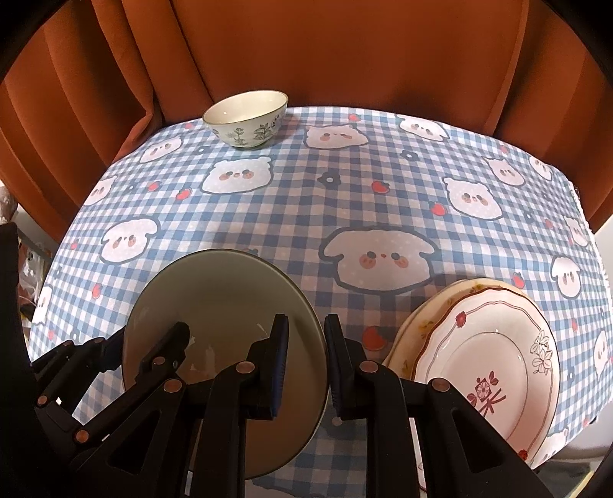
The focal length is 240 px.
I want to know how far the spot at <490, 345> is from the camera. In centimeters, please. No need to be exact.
15 cm

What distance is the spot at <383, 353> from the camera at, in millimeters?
181 mm

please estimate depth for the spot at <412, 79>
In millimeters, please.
297 mm

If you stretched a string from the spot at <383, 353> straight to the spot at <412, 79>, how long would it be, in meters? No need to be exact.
0.44 m

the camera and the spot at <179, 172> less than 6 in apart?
no

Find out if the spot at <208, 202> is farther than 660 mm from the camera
no

